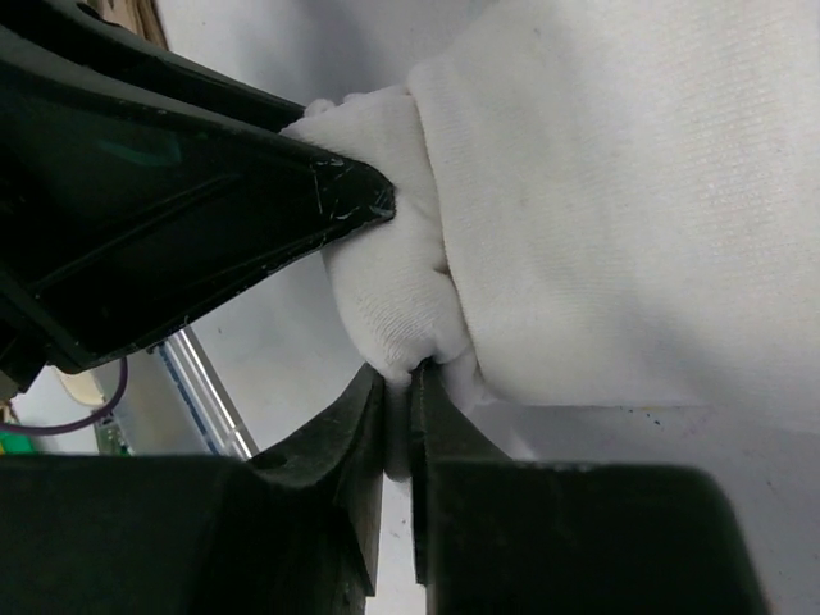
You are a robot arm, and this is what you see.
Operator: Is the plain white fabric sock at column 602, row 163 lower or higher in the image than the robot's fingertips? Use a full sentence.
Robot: In the image, the plain white fabric sock at column 602, row 163 appears higher than the robot's fingertips.
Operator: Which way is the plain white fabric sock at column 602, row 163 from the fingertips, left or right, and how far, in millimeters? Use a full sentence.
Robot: The off-center distance of the plain white fabric sock at column 602, row 163 from the gripper centerline is 42 mm to the right.
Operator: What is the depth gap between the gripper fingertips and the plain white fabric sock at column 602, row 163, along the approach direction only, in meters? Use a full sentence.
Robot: The along-axis distance from the fingertips to the plain white fabric sock at column 602, row 163 works out to 0.006 m.
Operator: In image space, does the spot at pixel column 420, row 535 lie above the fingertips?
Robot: No.
